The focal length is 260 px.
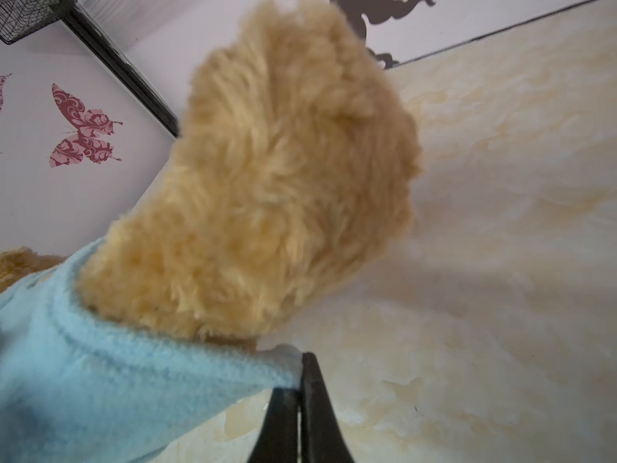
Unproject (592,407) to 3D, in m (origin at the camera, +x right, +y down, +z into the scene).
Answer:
(0.152, 0.088, 0.150)

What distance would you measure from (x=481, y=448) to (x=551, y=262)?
124 mm

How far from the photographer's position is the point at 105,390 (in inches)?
2.67

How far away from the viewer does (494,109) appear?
28.0cm

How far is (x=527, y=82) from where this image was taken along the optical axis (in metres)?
0.279

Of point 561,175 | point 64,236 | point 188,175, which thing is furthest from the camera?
point 64,236

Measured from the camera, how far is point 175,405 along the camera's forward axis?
74mm

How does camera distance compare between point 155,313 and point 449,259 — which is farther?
point 449,259

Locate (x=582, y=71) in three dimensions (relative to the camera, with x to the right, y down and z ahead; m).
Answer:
(0.265, -0.146, 0.256)

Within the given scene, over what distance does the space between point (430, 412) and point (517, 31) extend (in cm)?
41.8

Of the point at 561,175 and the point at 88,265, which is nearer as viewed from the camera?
the point at 88,265

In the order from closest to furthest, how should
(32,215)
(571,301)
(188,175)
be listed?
1. (188,175)
2. (571,301)
3. (32,215)

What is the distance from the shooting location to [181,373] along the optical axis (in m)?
0.069

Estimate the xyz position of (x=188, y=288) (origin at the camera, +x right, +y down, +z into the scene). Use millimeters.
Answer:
(-30, 13, 64)

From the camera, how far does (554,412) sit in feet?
0.507

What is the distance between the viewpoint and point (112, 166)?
0.651 m

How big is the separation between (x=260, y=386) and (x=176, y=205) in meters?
0.052

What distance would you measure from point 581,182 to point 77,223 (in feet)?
2.821

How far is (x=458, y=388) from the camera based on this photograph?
0.178 m

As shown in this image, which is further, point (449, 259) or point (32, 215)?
point (32, 215)

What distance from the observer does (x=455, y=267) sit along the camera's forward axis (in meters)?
0.216

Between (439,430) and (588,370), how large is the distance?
0.291ft

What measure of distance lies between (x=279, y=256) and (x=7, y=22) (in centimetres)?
79.9
